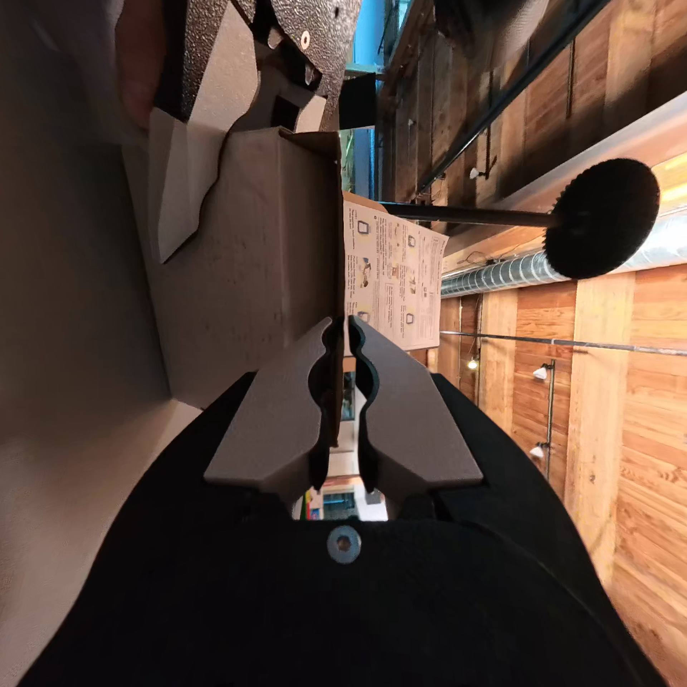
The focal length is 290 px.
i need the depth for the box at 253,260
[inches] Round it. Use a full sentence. Relative to the camera, the box at 253,260 sits at a depth of 5 inches.
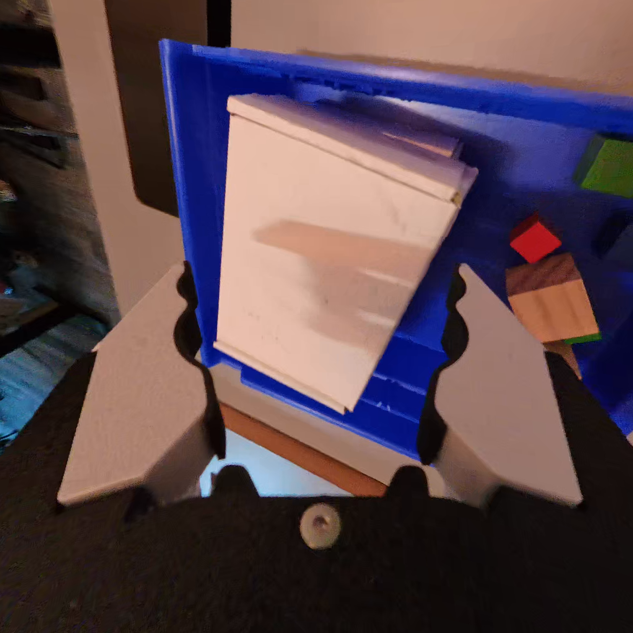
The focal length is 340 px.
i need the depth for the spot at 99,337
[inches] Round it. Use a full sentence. Relative to the camera, the spot at 99,337 sits at a depth of 84 inches.
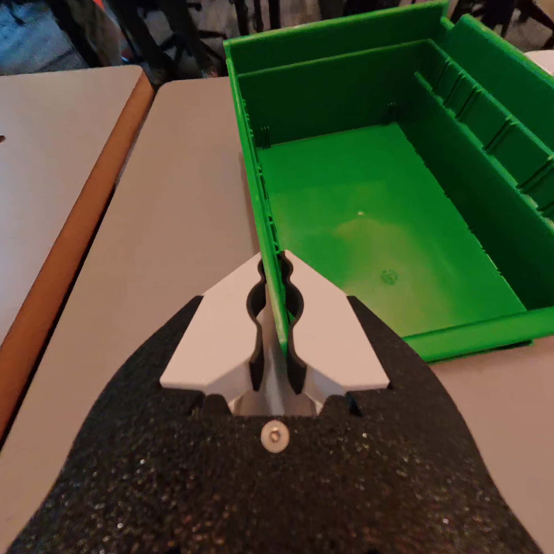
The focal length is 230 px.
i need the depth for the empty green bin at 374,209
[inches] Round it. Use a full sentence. Relative to the camera, the empty green bin at 374,209 sits at a depth of 10 inches.
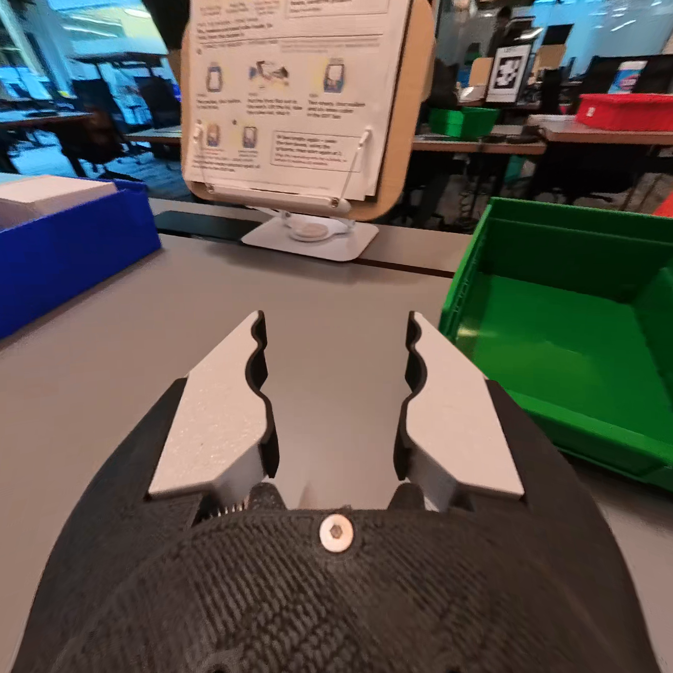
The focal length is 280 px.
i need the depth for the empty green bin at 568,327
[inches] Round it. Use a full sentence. Relative to the camera, the empty green bin at 568,327 sits at a depth of 13 inches.
